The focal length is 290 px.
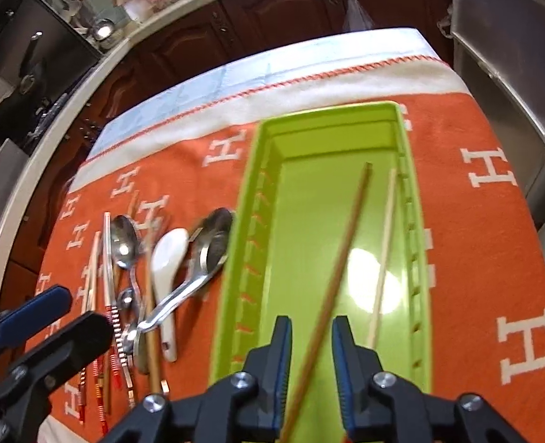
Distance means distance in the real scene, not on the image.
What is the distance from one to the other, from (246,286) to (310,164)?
5.01 inches

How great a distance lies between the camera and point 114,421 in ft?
0.655

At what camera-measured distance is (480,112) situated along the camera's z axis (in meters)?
0.224

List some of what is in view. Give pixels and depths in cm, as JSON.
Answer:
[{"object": "brown chopstick", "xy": [347, 236], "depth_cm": 20.2}, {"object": "pale chopstick", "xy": [385, 254], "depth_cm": 18.3}, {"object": "lime-green tray", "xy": [258, 227], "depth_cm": 21.4}]

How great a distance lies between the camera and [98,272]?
0.307m

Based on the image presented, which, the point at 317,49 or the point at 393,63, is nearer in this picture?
the point at 393,63

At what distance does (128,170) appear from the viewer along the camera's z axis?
39.2cm

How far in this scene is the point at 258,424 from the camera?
0.061 m

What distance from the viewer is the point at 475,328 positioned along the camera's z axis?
0.140 metres

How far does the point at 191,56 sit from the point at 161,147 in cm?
72.1

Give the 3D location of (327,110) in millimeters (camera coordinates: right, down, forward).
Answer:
(43, -92, 223)

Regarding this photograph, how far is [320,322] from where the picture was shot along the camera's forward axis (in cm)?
17.8

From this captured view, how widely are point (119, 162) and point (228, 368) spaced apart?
39.3 cm

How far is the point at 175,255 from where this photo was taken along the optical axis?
240 millimetres

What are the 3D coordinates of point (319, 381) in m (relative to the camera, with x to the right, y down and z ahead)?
(0.028, 0.101, 0.161)

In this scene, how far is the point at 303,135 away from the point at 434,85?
0.561 feet

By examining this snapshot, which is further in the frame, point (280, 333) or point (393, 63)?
point (393, 63)
